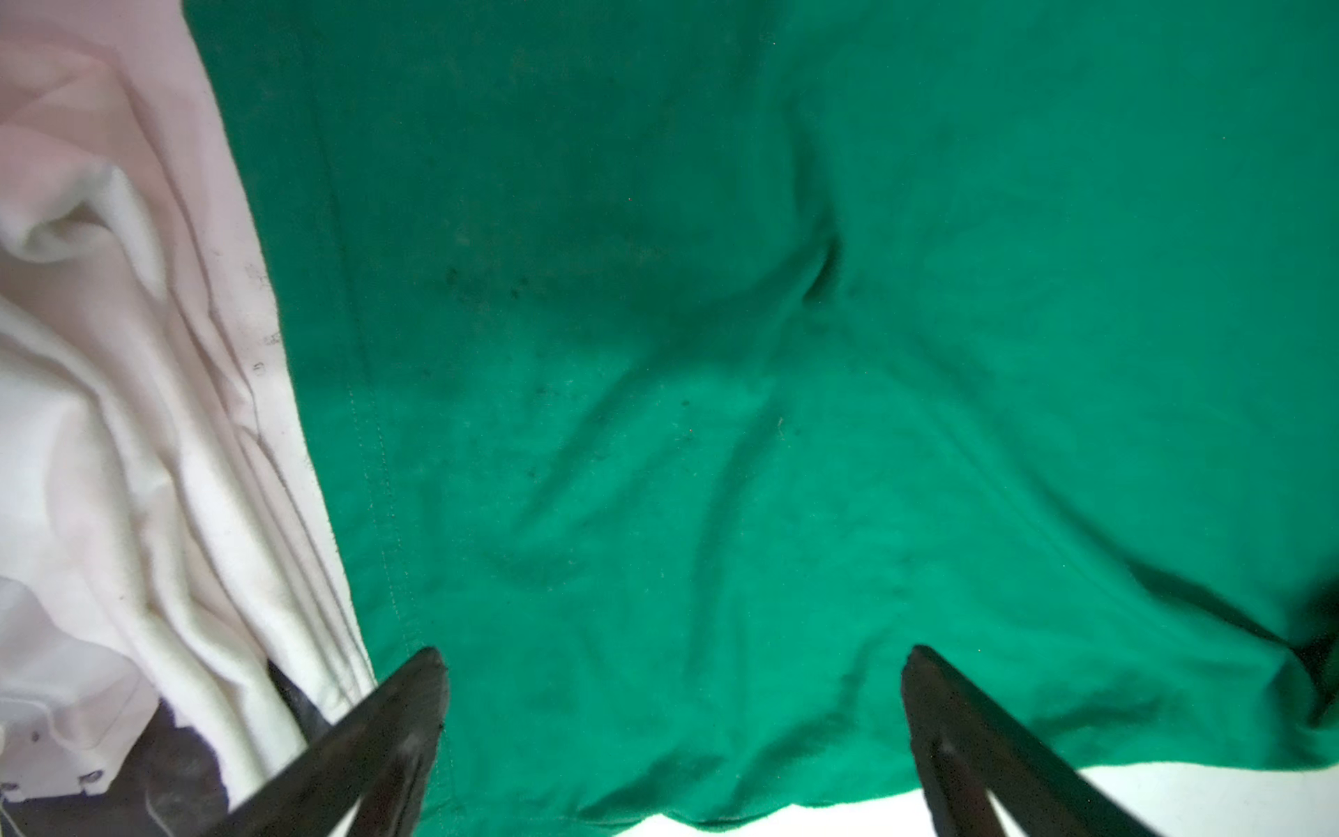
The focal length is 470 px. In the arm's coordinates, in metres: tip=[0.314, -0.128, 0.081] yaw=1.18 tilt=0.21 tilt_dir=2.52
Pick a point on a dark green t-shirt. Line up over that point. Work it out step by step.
Dark green t-shirt: pixel (811, 335)
Spot straight below the gripper: (657, 513)
Gap right in the picture: about 0.049 m
Gap up in the picture: about 0.057 m
Picture right, in the arm's axes = (cos(yaw), sin(yaw)) = (cos(1.18), sin(1.18)) = (0.381, 0.925)
Picture up, in the arm's axes = (-sin(yaw), cos(yaw)) = (-0.925, 0.381)
Move = gap right * picture right + gap up * picture up = 0.049 * (0.381, 0.925) + 0.057 * (-0.925, 0.381) = (-0.034, 0.067) m
New position = tip + move = (0.314, -0.128) + (-0.034, 0.067) = (0.280, -0.061) m
Length of the move = sqrt((-0.034)^2 + 0.067^2) = 0.075 m
Lined up already (within 0.02 m)? 0.075 >= 0.02, so no
